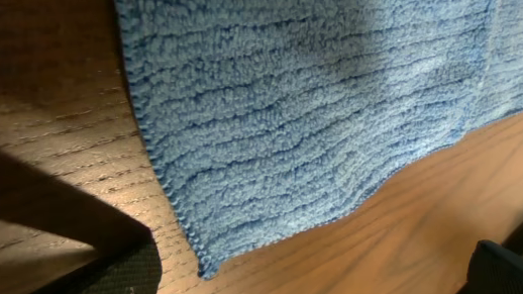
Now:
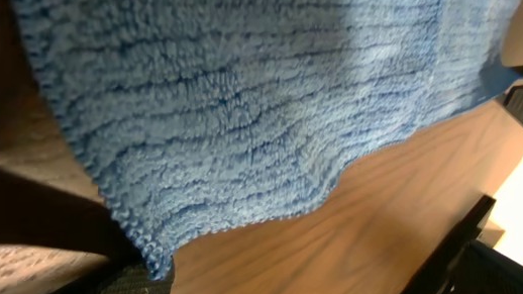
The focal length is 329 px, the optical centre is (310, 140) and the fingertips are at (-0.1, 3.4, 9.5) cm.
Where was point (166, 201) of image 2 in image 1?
[225, 217]
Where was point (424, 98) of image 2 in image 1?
[474, 103]
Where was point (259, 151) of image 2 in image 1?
[301, 169]
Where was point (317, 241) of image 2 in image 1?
[369, 239]
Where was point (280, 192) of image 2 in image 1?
[320, 203]
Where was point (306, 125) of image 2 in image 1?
[352, 142]
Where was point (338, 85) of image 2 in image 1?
[383, 100]
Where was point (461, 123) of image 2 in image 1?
out of view
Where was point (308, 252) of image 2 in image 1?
[360, 248]
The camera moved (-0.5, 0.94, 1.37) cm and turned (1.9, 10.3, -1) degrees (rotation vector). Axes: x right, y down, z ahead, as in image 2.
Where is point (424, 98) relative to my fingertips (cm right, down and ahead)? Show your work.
Match in image 1: (474, 103)
Lens distortion: small
Corrected for the turn = (474, 103) rotated by (-1.9, -10.3, 1) degrees = (406, 118)
Parallax in y = 118 - 98 = 20 px
Pixels from centre = 118 - 140 = -22 px
Depth = (focal length * move down - pixels from centre * move ahead) / parallax = (329 * 0.94 - (-22) * 1.37) / 20 = (309.26 - (-30.14)) / 20 = 339.4 / 20 = 17.0 cm
Right of the camera = (x - centre x) * depth / focal length = (424 - 310) * 17.0 / 329 = 5.9 cm
Down from the camera = (y - centre y) * depth / focal length = (98 - 140) * 17.0 / 329 = -2.2 cm
Offset = (right, down, depth) - fingertips = (5.9, -2.2, 17.0) - (-0.1, 3.4, 9.5) = (6.0, -5.6, 7.5) cm
Between the fingers? no
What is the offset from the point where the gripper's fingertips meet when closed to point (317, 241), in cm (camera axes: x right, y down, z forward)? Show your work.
Match in image 1: (369, 239)
Lens distortion: small
Corrected for the turn = (369, 239) rotated by (-1.9, -10.3, 1) degrees = (308, 250)
Parallax in x = 308 - 317 = -9 px, too small to triangulate
Depth by eye ~ 17.3 cm
Right of the camera = (x - centre x) * depth / focal length = (317 - 310) * 17.3 / 329 = 0.4 cm
Down from the camera = (y - centre y) * depth / focal length = (241 - 140) * 17.3 / 329 = 5.3 cm
Offset = (right, down, depth) - fingertips = (0.4, 5.3, 17.3) - (-0.1, 3.4, 9.5) = (0.5, 1.9, 7.8) cm
Between the fingers? no
